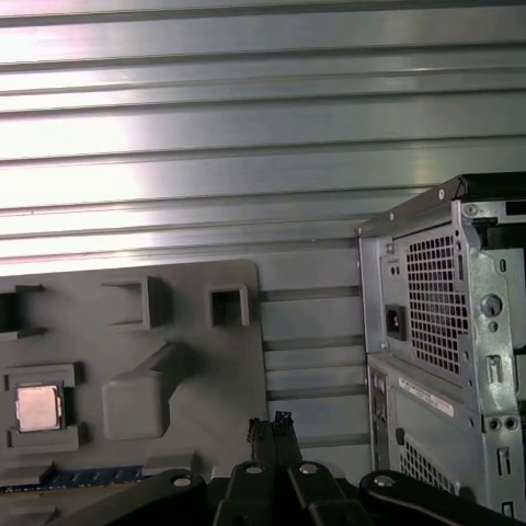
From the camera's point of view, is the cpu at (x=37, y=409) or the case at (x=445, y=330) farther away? The cpu, by depth.
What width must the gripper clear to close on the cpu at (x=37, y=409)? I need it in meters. Somewhere near 0.035 m.
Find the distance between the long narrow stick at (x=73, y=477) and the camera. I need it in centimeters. Maybe 32.9 cm.
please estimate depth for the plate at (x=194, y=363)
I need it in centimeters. Depth: 34.5 cm.
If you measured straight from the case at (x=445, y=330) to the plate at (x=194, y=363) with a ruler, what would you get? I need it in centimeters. About 19.0 cm, straight-line.
